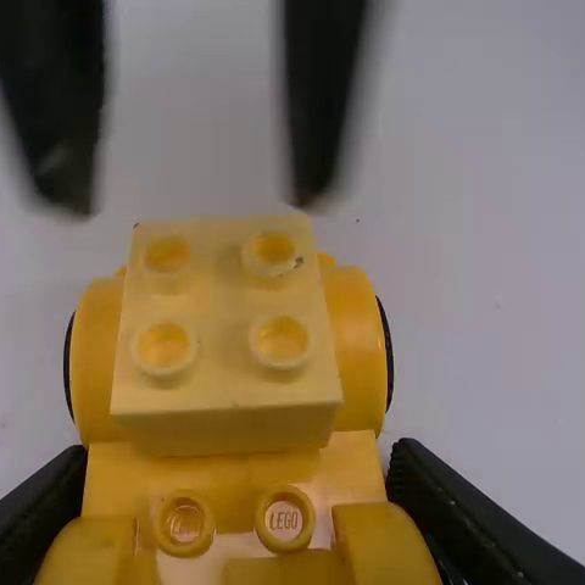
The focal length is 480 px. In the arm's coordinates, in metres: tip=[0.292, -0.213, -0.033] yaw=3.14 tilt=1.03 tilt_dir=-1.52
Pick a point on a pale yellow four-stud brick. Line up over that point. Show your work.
Pale yellow four-stud brick: at (223, 423)
Spot straight below the gripper: (242, 469)
Error right in the image ~ 0.000 m
Error up in the image ~ -0.001 m
Image right, in the arm's axes = (cos(yaw), sin(yaw)) = (cos(3.14), sin(3.14)) = (-1.000, 0.002)
Image up, in the arm's axes = (-sin(yaw), cos(yaw)) = (-0.002, -1.000)
Move = error right * image right + error up * image up = 0.000 * (-1.000, 0.002) + (-0.001) * (-0.002, -1.000) = (0.000, 0.001) m
Goal = tip + move = (0.292, -0.213) + (0.000, 0.001) = (0.292, -0.212) m
Distance to move = sqrt(0.000**2 + 0.001**2) = 0.001 m
Already lined up (within 0.02 m)? 0.001 < 0.02, so yes
